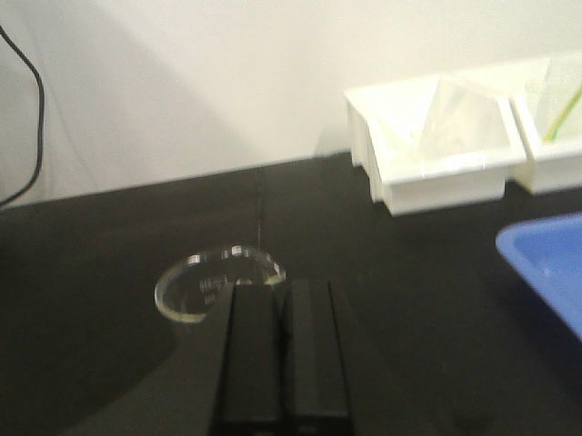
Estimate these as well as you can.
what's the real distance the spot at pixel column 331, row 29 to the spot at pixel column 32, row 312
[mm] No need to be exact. 548 mm.
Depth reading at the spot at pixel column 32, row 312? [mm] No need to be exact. 459 mm.
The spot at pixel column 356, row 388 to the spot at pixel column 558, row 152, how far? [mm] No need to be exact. 488 mm.
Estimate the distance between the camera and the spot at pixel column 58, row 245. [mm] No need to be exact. 595 mm.
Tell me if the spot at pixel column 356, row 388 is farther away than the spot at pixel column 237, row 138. No.
